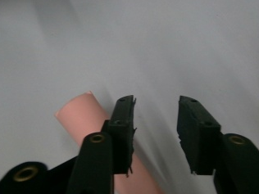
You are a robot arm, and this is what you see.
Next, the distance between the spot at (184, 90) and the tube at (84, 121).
9.2 centimetres

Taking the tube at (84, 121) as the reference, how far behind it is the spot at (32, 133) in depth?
3.6 centimetres

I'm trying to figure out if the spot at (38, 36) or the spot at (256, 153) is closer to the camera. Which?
The spot at (256, 153)

